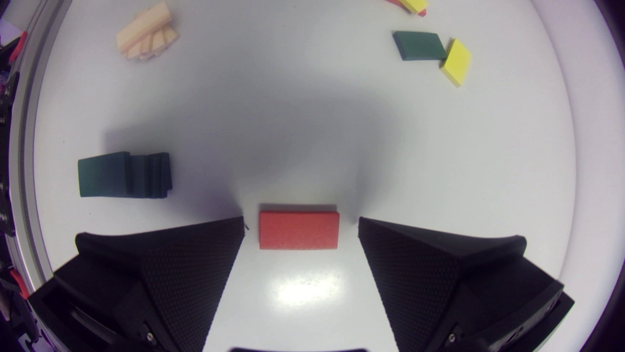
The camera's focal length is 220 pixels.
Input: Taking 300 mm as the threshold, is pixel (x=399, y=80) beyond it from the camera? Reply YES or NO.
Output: NO
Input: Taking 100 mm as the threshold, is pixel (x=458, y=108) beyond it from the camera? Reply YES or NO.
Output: YES
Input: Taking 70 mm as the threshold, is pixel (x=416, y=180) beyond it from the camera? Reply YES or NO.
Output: YES
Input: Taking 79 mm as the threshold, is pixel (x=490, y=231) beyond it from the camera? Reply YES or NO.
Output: YES
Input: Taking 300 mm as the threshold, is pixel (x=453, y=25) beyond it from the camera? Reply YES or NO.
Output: NO
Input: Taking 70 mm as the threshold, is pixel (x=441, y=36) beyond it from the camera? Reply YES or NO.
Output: YES
